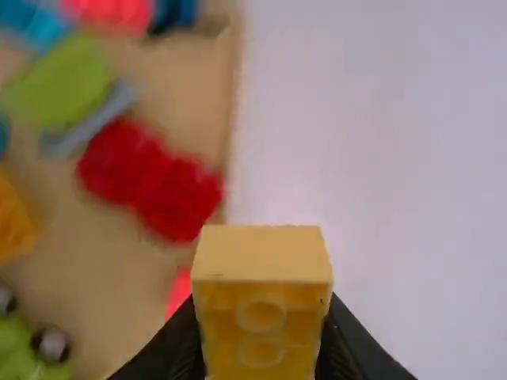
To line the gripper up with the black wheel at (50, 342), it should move 6.0 in to the left and 4.8 in down.
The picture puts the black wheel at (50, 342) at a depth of 8.7 in.
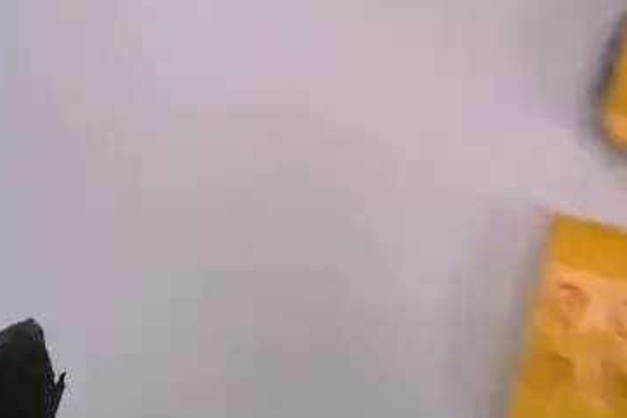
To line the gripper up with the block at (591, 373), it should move 1.9 in to the right and 2.0 in down.
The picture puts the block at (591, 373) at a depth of 6.2 in.
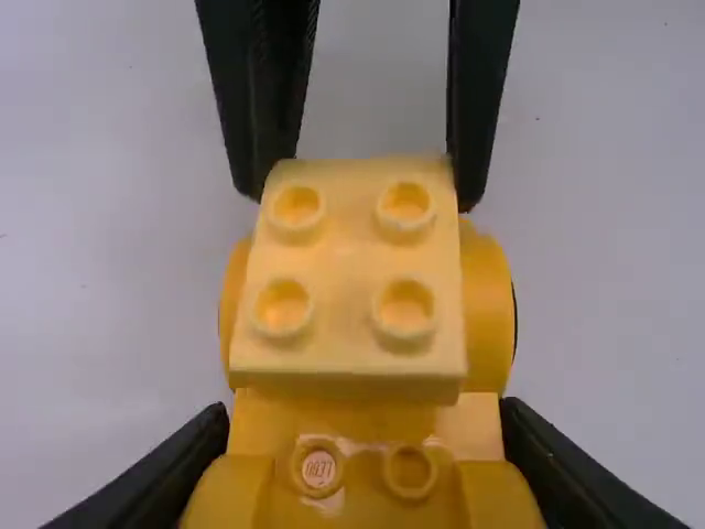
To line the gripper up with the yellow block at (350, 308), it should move 0.1 in to the left and 1.5 in up.
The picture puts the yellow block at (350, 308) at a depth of 2.7 in.
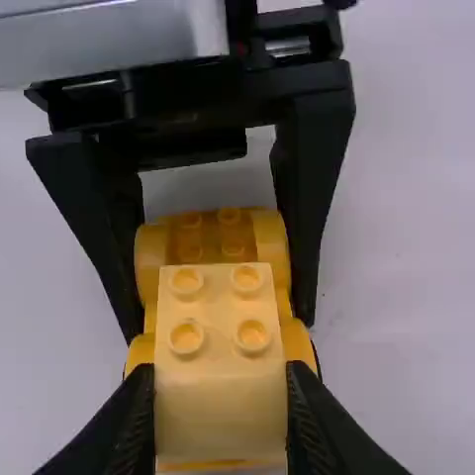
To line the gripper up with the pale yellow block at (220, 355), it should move 0.1 in to the left and 0.2 in up.
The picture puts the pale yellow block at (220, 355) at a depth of 3.8 in.
